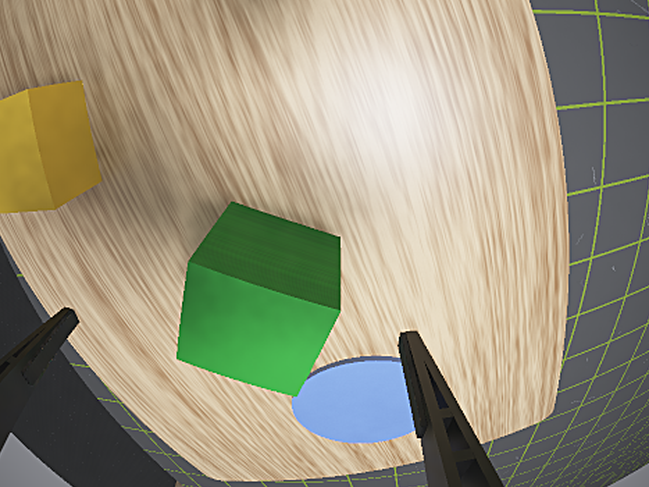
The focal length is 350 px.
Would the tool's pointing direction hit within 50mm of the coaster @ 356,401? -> No
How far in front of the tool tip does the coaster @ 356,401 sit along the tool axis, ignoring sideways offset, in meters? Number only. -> 0.060
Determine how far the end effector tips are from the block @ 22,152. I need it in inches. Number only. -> 4.4
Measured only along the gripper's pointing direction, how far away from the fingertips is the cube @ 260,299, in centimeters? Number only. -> 1.7
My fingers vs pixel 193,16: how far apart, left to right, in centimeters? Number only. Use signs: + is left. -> 2.2
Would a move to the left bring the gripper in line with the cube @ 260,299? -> No
